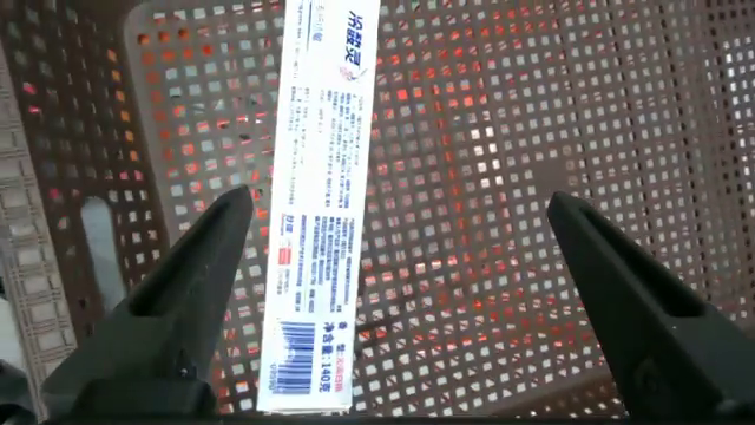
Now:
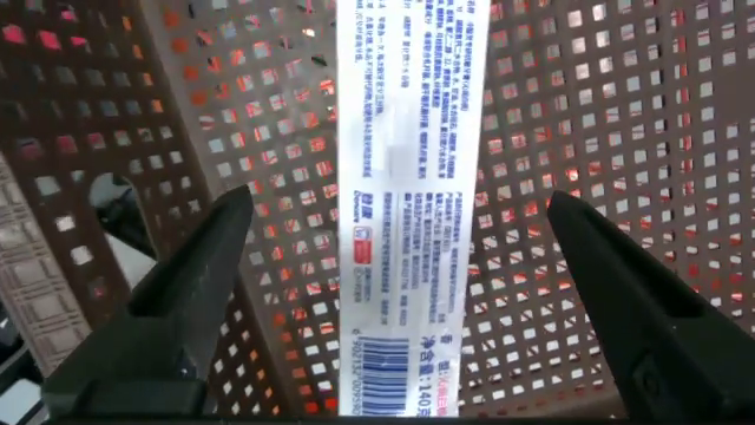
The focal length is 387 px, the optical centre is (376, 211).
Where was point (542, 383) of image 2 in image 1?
[432, 399]
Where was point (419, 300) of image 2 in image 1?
[323, 293]
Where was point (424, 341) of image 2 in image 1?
[326, 326]
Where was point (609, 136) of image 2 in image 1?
[469, 200]
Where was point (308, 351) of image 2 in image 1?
[234, 369]
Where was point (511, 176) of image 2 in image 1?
[402, 225]
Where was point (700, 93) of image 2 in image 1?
[524, 175]
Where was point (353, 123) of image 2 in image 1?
[284, 169]
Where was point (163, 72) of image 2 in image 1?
[142, 133]
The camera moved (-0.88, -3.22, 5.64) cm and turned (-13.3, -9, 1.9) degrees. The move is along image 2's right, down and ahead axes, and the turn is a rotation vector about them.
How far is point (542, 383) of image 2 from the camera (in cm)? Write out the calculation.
Match in image 1: (432, 399)
Lens distortion: small
Corrected for the turn = (432, 399) rotated by (13.3, 9, -1.9) degrees = (494, 299)
Disparity in y = 299 - 383 = -84 px
Pixels from centre = 299 - 211 = 88 px
Depth = (focal length * move down - pixels from centre * move ahead) / disparity = (387 * (-3.22) - 88 * 5.64) / (-84) = (-1246.14 - 496.32) / (-84) = -1742.46 / (-84) = 20.7 cm
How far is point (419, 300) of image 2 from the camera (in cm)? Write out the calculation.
Match in image 1: (323, 293)
Lens distortion: small
Corrected for the turn = (323, 293) rotated by (13.3, 9, -1.9) degrees = (386, 202)
Disparity in y = 202 - 300 = -98 px
Pixels from centre = 202 - 211 = -9 px
Depth = (focal length * move down - pixels from centre * move ahead) / disparity = (387 * (-3.22) - (-9) * 5.64) / (-98) = (-1246.14 - (-50.76)) / (-98) = -1195.38 / (-98) = 12.2 cm
